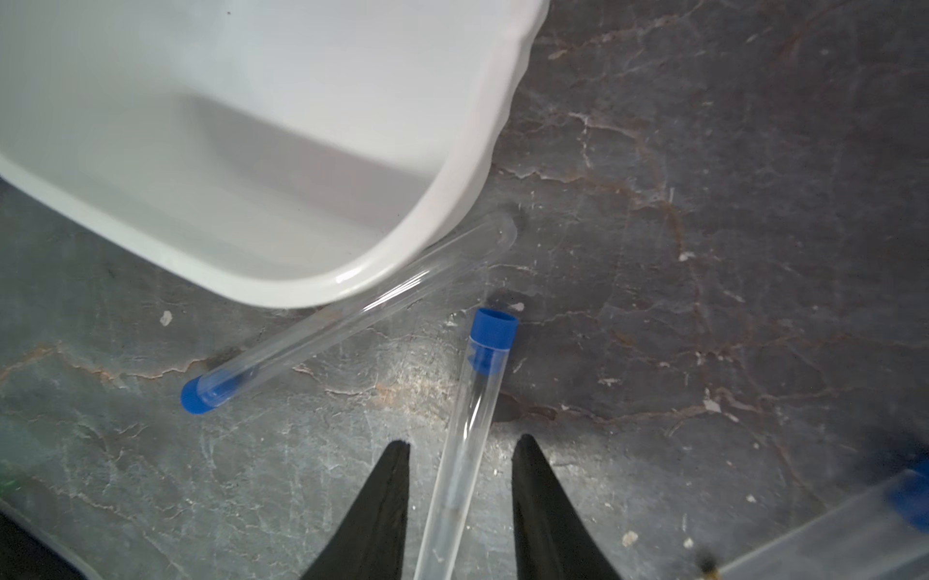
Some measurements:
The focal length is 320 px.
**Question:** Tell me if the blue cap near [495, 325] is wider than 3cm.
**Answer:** no

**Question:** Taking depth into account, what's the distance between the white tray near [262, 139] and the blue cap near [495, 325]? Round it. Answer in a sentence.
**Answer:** My estimate is 12cm.

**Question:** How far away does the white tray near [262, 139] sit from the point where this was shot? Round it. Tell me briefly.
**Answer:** Roughly 14cm from the viewpoint.

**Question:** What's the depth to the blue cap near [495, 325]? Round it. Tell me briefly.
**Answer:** Around 12cm.

